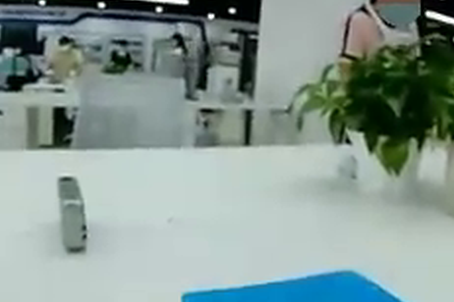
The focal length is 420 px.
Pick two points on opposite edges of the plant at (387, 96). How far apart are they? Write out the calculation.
Physical span ≈ 20.0 cm
Opposite edges: (367, 58), (414, 148)
Span in pixels = √((414 − 367)² + (148 − 58)²) = 102 px
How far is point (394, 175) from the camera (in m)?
0.78
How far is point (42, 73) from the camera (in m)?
4.54
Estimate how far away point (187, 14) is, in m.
5.08
